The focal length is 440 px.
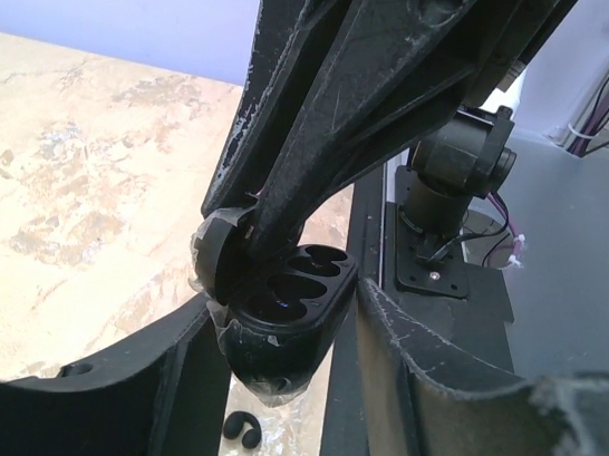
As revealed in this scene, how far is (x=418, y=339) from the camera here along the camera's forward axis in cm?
9.2

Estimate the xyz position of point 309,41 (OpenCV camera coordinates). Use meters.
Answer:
(0.001, -0.039, 0.091)

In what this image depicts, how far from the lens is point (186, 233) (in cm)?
42.5

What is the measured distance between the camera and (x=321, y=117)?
3.74 inches

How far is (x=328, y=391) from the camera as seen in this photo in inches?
13.05

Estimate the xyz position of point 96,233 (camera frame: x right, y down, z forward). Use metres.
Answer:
(-0.192, 0.005, 0.407)

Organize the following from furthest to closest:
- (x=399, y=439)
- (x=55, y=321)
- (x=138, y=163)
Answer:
1. (x=138, y=163)
2. (x=55, y=321)
3. (x=399, y=439)

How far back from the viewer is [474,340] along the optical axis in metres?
0.372

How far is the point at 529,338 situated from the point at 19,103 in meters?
0.629

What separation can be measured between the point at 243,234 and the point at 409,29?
0.060m

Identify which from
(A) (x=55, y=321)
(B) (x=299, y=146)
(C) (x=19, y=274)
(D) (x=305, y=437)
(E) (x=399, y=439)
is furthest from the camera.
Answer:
(C) (x=19, y=274)

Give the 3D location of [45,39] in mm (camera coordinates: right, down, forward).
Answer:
(-424, -309, 713)

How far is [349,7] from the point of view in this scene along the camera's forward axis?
8.4 cm

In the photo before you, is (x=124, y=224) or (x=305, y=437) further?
(x=124, y=224)

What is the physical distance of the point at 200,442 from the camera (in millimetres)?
101

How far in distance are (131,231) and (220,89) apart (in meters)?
0.310

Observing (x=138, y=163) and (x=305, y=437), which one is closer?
(x=305, y=437)

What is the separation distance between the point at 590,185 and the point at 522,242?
21.1 centimetres

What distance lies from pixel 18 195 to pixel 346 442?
37.6cm

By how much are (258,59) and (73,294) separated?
1.074ft

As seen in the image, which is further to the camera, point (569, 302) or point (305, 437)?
point (569, 302)

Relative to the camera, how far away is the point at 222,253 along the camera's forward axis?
3.98 inches

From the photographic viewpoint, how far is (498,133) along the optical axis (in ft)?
1.161
